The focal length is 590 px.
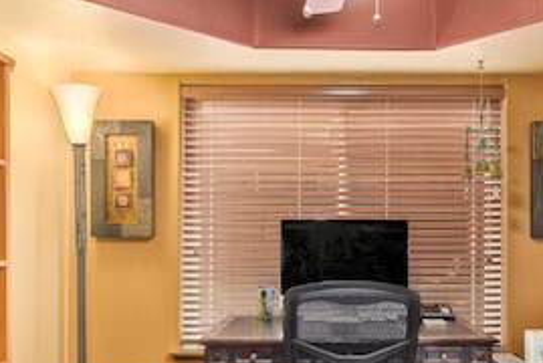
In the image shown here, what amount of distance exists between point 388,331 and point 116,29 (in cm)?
175

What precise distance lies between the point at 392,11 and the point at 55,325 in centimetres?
243

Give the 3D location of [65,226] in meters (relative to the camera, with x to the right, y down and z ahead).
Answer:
(-1.13, 0.27, 3.45)

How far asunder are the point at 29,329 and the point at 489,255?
2.50 m

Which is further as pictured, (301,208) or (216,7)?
(301,208)

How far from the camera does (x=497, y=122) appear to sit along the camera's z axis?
3.30 metres

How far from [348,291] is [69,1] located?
60.8 inches

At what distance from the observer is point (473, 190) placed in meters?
3.29

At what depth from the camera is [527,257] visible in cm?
318

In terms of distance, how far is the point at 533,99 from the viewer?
10.6 feet

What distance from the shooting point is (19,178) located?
10.1ft

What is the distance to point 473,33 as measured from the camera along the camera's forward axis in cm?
268

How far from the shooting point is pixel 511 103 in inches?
128

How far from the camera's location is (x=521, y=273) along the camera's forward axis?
3.18 metres

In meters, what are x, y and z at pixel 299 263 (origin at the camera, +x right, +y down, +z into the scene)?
(0.16, 0.43, 3.03)

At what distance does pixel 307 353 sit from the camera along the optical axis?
2.20m

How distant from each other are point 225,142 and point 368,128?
82 cm

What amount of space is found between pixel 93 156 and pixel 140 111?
0.35 meters

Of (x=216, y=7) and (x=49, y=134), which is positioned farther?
(x=49, y=134)

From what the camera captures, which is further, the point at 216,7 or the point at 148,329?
the point at 148,329

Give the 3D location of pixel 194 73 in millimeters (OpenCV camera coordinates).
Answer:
(-407, -589, 3447)
